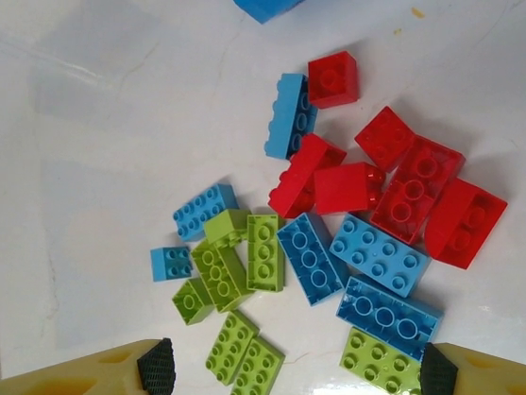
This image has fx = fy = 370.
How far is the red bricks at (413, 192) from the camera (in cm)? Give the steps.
True size ≈ 6.3 cm
Edges: (390, 232), (442, 146)
Apparent size = √((442 − 390)² + (232 − 146)²) = 100 px
Depth = focal length × true size ÷ apparent size = 370 × 6.3 ÷ 100 = 23.3 cm
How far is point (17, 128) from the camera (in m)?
0.588
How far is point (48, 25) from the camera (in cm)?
53.6
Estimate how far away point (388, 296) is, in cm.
24.2
